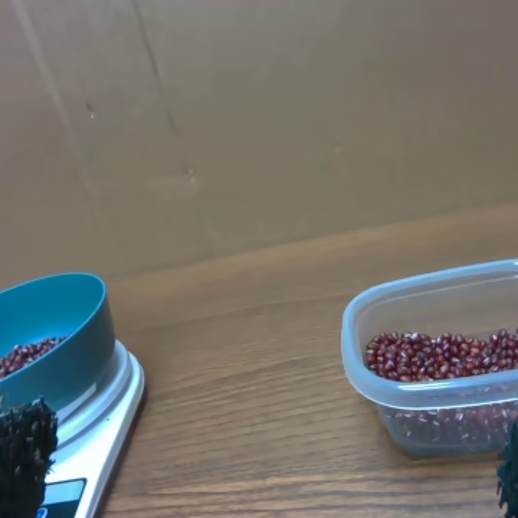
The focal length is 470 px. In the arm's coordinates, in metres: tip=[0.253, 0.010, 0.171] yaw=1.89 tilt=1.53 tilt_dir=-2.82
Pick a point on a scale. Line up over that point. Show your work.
Scale: at (95, 417)
Going straight down, the gripper lands: below the picture
Error right in the picture ≈ -0.184 m
Error up in the picture ≈ 0.189 m
Picture right, in the arm's axes = (cos(yaw), sin(yaw)) = (cos(1.89), sin(1.89)) = (-0.314, 0.949)
Picture up, in the arm's axes = (-sin(yaw), cos(yaw)) = (-0.949, -0.314)
Move = error right * picture right + error up * picture up = -0.184 * (-0.314, 0.949) + 0.189 * (-0.949, -0.314) = (-0.122, -0.234) m
Target = tip + move = (0.253, 0.010) + (-0.122, -0.234) = (0.131, -0.224) m
Length of the move = sqrt((-0.122)^2 + (-0.234)^2) = 0.264 m
Already lined up (within 0.02 m)? 0.264 >= 0.02, so no
